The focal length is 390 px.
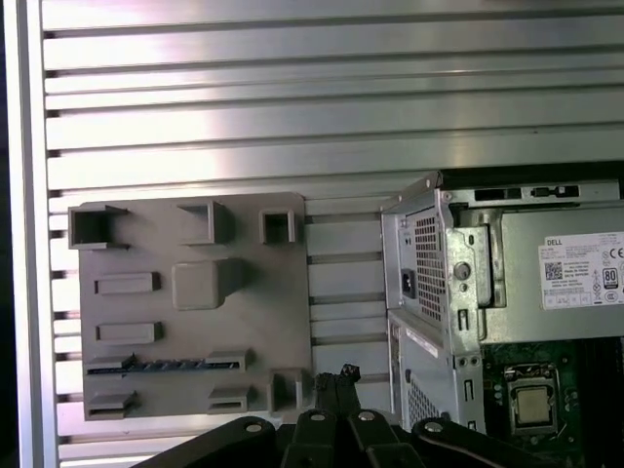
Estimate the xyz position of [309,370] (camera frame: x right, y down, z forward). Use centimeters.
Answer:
(-0.1, 12.6, 37.0)

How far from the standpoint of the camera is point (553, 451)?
36.3 cm

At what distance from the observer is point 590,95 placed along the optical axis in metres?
0.388

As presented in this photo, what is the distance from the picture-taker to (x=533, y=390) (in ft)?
1.177

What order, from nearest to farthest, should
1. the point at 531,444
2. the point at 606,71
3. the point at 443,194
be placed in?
the point at 443,194, the point at 531,444, the point at 606,71

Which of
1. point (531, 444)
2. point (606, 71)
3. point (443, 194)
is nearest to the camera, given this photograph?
point (443, 194)

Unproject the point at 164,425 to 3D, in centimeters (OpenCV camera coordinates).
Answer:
(-14.1, 18.0, 36.9)

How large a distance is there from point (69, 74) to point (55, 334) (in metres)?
0.258

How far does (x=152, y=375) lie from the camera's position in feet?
1.198

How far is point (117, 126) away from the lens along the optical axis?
378 millimetres

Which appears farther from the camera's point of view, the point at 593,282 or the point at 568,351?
the point at 568,351

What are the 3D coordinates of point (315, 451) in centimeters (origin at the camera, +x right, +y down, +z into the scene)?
(0.1, 5.2, 9.3)

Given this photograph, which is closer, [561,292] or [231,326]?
[561,292]

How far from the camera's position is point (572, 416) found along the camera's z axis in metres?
0.364

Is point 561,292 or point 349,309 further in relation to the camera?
point 349,309

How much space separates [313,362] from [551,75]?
0.375m

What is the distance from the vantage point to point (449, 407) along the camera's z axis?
0.216m

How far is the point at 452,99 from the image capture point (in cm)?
38.5

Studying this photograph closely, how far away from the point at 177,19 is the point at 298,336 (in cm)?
33.6

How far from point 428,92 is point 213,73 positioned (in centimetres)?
21.6

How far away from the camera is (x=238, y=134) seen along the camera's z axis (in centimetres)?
38.0

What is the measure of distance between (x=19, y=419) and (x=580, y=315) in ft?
1.568

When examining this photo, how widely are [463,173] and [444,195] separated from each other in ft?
0.053
